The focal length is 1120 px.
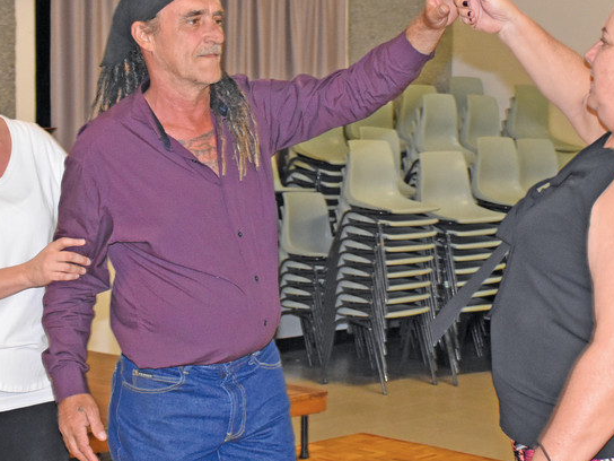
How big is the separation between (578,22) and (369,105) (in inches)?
252

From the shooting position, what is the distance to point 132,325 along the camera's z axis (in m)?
2.21

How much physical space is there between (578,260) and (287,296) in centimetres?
542

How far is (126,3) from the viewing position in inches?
93.6

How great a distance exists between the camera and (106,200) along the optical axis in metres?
2.23

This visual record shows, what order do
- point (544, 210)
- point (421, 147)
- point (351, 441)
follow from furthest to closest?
point (421, 147) > point (351, 441) > point (544, 210)

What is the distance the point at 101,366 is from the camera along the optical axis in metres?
5.08

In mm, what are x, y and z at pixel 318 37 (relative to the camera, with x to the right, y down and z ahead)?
(85, -1377, 7969)

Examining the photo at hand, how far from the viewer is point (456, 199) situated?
7.28m

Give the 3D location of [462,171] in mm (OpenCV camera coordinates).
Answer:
(1016, -389, 7344)

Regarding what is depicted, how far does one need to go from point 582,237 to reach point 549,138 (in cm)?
692

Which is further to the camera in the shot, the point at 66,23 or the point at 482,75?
the point at 482,75

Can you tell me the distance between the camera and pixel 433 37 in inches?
92.2

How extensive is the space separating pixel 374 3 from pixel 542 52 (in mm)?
6474

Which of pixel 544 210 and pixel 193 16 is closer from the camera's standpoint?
pixel 544 210

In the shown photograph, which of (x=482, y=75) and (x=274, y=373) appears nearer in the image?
(x=274, y=373)

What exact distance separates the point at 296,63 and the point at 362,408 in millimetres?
2755

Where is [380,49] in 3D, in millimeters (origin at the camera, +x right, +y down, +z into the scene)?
(159, -389, 2392)

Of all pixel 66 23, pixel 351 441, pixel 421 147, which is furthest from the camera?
pixel 421 147

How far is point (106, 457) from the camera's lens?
4.82m

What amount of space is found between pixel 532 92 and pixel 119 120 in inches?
259

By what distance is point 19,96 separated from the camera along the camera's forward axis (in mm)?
6470

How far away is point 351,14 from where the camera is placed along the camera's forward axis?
8392 mm
